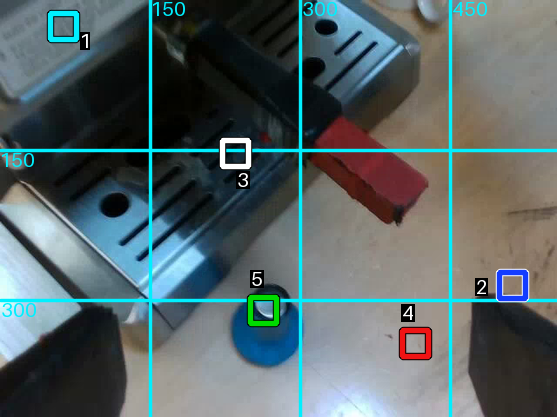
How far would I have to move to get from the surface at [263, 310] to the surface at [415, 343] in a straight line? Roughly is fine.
About 131 millimetres.
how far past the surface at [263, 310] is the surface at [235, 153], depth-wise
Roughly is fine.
About 59 millimetres.
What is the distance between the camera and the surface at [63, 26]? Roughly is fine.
About 163 millimetres.
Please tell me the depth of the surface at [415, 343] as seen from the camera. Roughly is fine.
About 382 millimetres.
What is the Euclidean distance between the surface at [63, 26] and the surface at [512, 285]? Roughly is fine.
About 359 millimetres.
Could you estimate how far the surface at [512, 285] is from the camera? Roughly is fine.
About 406 millimetres.
